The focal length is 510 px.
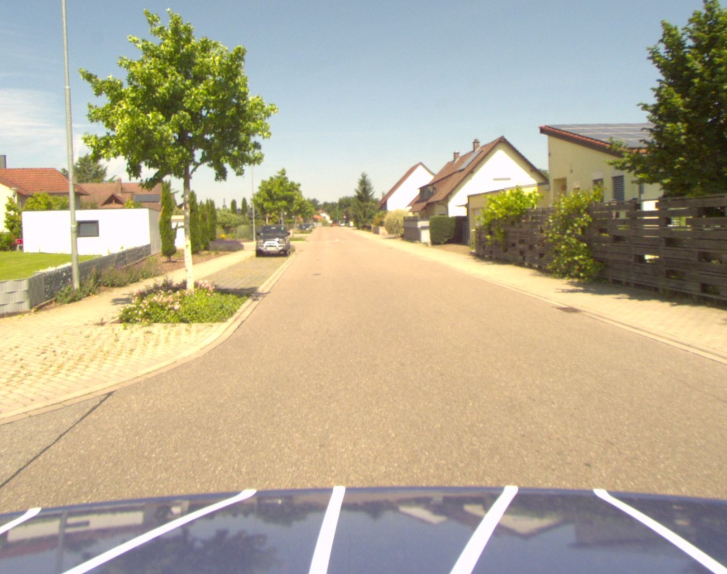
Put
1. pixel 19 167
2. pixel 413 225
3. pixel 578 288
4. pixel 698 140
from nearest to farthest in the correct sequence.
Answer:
1. pixel 698 140
2. pixel 578 288
3. pixel 413 225
4. pixel 19 167

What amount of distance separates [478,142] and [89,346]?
4462cm

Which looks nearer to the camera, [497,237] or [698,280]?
[698,280]

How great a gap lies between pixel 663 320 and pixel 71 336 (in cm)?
947

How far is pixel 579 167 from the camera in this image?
2102 centimetres

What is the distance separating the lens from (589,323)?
28.2 feet

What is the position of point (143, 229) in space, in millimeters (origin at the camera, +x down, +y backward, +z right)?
(-3040, -26054, -11692)

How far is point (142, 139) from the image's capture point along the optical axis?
7692 mm

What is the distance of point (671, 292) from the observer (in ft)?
32.1

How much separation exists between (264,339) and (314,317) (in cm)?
175

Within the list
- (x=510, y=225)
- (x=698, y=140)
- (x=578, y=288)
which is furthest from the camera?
(x=510, y=225)

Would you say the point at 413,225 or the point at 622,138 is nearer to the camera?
the point at 622,138

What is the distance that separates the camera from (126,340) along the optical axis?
7643 millimetres

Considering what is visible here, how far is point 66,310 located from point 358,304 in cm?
583

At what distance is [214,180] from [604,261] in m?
8.94

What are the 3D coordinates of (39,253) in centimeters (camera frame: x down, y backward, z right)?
(-148, -2156, -1428)

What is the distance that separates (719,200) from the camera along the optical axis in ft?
27.9

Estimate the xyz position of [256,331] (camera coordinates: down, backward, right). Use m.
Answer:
(0.71, -8.33, -1.79)

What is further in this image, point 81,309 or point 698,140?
point 81,309

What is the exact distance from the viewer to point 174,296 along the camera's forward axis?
10110mm

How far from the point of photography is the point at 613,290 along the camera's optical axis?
1182 centimetres

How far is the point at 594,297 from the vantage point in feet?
35.8

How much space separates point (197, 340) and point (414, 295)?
5348 mm
